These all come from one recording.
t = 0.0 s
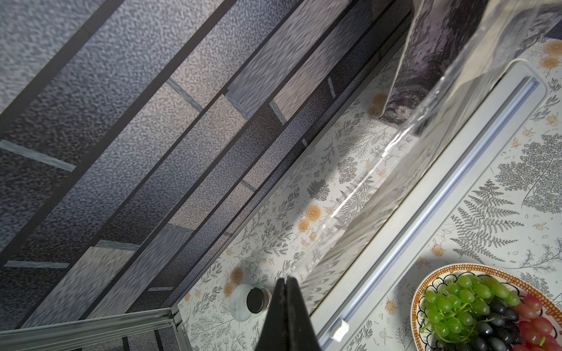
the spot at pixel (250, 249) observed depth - 55 cm
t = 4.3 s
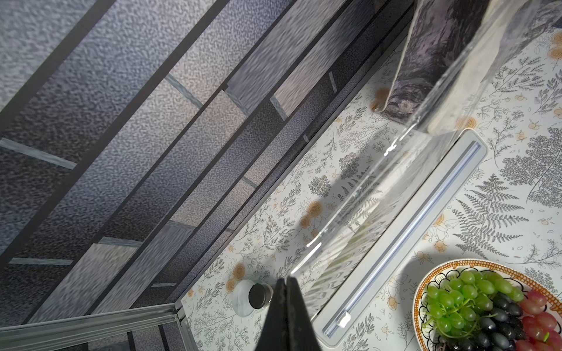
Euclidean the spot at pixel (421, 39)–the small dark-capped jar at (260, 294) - 54 cm
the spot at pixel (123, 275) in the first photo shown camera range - 43 cm
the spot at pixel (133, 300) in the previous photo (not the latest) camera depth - 49 cm
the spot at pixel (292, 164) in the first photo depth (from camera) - 61 cm
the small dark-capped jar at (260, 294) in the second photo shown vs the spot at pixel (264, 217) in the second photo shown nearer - the small dark-capped jar at (260, 294) in the second photo shown
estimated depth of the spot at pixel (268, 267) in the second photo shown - 51 cm
